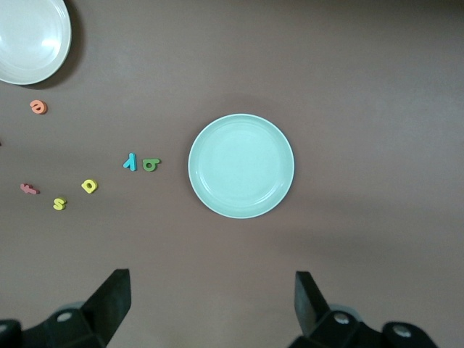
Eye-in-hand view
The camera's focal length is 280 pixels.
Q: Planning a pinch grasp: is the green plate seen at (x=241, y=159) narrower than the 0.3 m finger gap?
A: yes
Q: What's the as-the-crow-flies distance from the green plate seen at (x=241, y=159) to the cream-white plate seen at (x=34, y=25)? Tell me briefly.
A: They're about 0.447 m apart.
